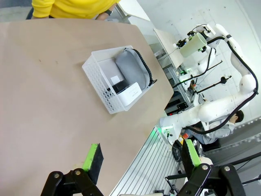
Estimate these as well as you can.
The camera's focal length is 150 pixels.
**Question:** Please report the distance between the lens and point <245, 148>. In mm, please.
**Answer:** approximately 1852 mm

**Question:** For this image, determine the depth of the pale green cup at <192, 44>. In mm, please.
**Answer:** approximately 759 mm

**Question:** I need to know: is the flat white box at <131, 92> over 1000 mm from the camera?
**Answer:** nope

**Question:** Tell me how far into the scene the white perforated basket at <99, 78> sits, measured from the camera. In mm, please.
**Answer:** approximately 451 mm

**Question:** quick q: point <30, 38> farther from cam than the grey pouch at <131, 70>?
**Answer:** nope

